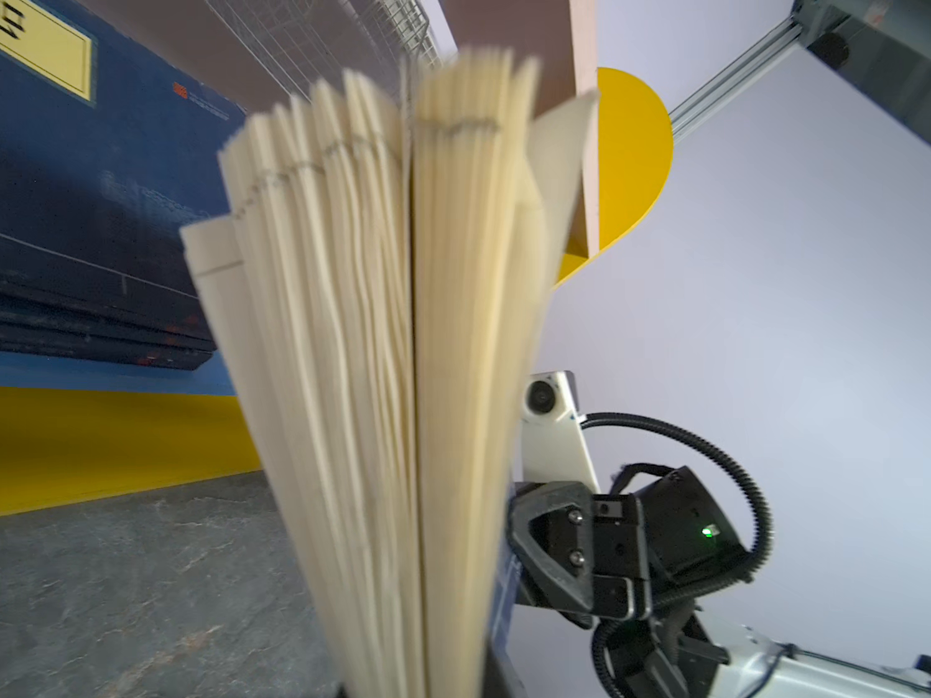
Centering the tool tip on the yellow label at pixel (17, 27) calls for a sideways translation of fifteen centimetres left.
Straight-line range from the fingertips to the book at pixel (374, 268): seven centimetres.
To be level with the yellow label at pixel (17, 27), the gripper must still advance thirteen centimetres.
